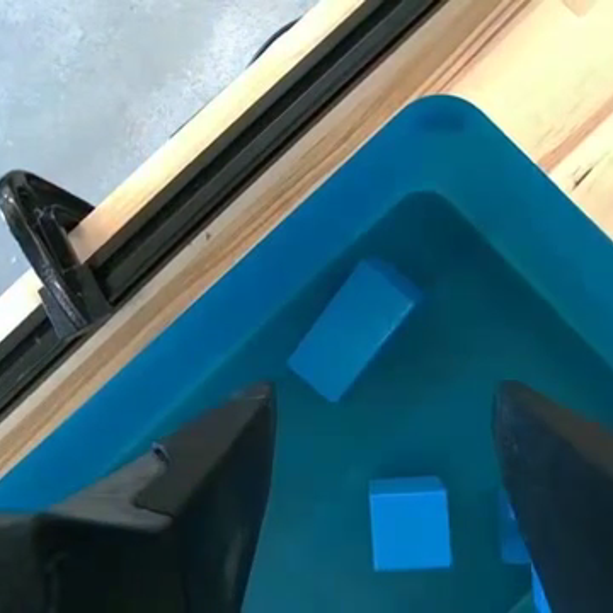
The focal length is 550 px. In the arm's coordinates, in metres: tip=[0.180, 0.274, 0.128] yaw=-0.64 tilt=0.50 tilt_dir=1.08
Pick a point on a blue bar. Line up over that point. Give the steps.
Blue bar: pixel (353, 332)
Where the gripper would land: (392, 398)
Gap right in the image ≈ -0.017 m
Gap up in the image ≈ 0.028 m
Image right, in the arm's axes = (cos(yaw), sin(yaw)) = (cos(-0.64), sin(-0.64)) = (0.802, -0.597)
Image up, in the arm's axes = (-sin(yaw), cos(yaw)) = (0.597, 0.802)
Move = gap right × image right + gap up × image up = -0.017 × (0.802, -0.597) + 0.028 × (0.597, 0.802) = (0.003, 0.033) m
Goal = tip + move = (0.180, 0.274) + (0.003, 0.033) = (0.183, 0.307) m
Length of the move = √(0.003² + 0.033²) = 0.033 m
Already lined up (within 0.02 m)? 0.033 ≥ 0.02, so no
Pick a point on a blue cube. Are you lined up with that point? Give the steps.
Blue cube: pixel (409, 518)
Where the gripper would land: (392, 398)
Gap right in the image ≈ 0.005 m
Gap up in the image ≈ -0.046 m
Image right, in the arm's axes = (cos(yaw), sin(yaw)) = (cos(-0.64), sin(-0.64)) = (0.802, -0.597)
Image up, in the arm's axes = (-sin(yaw), cos(yaw)) = (0.597, 0.802)
Move = gap right × image right + gap up × image up = 0.005 × (0.802, -0.597) + (-0.046) × (0.597, 0.802) = (-0.023, -0.040) m
Goal = tip + move = (0.180, 0.274) + (-0.023, -0.040) = (0.157, 0.234) m
Length of the move = √((-0.023)² + (-0.040)²) = 0.046 m
Lined up (within 0.02 m)? 0.046 ≥ 0.02, so no
